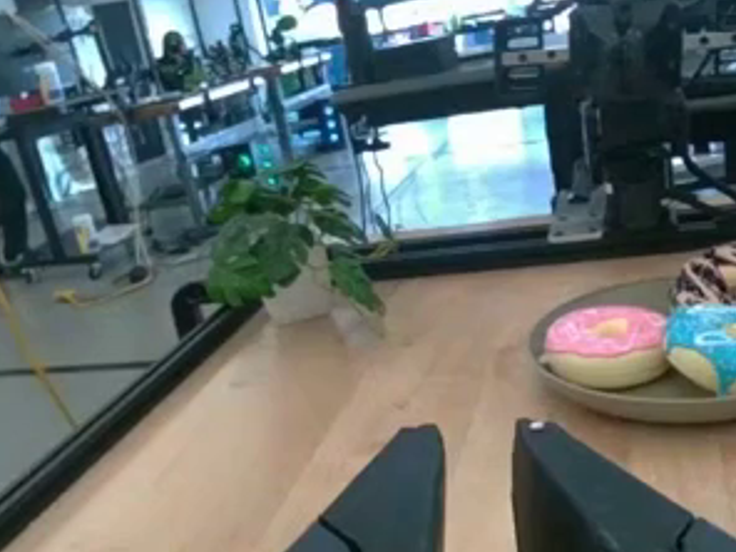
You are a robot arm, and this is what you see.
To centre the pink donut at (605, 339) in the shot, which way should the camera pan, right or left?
right
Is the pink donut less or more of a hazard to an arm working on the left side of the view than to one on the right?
less
